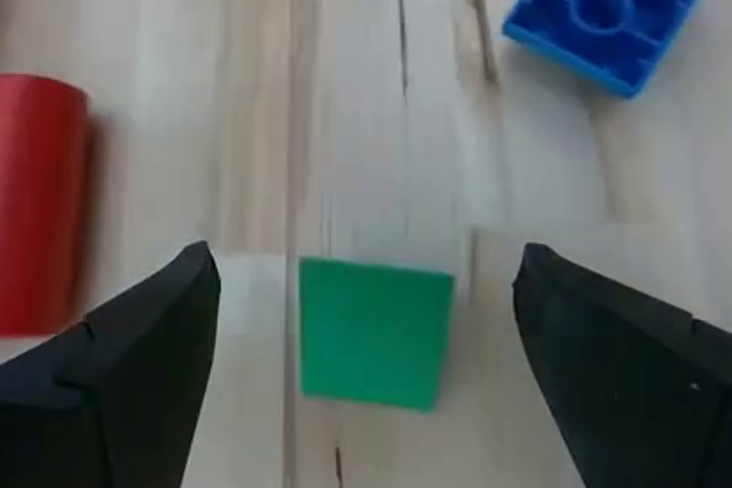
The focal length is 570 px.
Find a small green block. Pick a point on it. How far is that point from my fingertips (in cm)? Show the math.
Where the fingertips would meet: pixel (364, 277), depth ≈ 11.0 cm
Small green block: pixel (375, 331), depth ≈ 11.7 cm
Ahead = object depth - fingertip depth = 11.7 - 11.0 = 0.7 cm
Right of the fingertips ≈ 0.3 cm
Down from the fingertips ≈ 1.2 cm
Distance = √(ahead² + right² + down²) = √(0.7² + 0.3² + 1.2²) = 1.4 cm
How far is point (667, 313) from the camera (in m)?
0.07
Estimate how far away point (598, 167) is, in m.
0.14
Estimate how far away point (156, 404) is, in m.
0.07
